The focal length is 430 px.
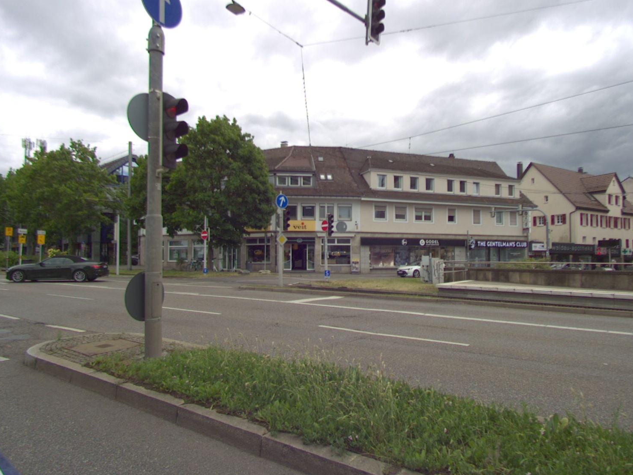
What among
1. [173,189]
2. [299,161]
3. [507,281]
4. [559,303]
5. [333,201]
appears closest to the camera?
[559,303]

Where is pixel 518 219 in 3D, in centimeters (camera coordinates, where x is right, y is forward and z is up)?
(2129, 4448, 183)

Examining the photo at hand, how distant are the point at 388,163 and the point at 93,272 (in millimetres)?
30602

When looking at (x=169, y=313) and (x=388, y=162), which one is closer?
(x=169, y=313)

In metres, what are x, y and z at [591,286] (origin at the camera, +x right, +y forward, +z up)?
(9.98, 15.21, -1.72)

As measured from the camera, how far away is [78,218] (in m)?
43.5

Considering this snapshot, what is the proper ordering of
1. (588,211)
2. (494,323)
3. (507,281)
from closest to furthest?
(494,323) < (507,281) < (588,211)

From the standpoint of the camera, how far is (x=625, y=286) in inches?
571

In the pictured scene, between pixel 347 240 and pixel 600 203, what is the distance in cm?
3668

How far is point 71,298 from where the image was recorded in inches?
638

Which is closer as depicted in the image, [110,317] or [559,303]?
[110,317]

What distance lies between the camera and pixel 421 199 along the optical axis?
4022 centimetres

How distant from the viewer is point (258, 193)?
30292 mm

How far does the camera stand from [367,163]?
43.2 metres

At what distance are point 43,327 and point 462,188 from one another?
40.6 meters

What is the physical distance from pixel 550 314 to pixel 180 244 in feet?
123

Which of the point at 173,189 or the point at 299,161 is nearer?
the point at 173,189

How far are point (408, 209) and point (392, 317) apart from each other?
30964mm

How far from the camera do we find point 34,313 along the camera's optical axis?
38.5 ft

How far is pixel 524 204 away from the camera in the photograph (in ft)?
145

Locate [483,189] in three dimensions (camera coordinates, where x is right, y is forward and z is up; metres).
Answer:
(17.21, 43.43, 4.82)

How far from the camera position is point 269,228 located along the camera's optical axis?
31.6 meters

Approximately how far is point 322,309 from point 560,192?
48357mm
